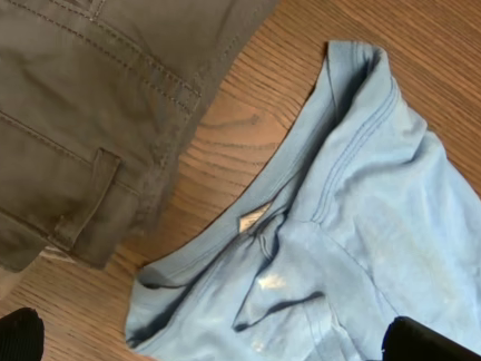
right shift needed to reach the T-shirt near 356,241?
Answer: yes
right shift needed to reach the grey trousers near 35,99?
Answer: no
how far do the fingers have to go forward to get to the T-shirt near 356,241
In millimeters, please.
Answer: roughly 151 millimeters
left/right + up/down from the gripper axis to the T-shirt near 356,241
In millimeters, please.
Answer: 102 millimeters to the right; 69 millimeters down
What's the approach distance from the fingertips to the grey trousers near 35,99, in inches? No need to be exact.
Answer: roughly 3 inches
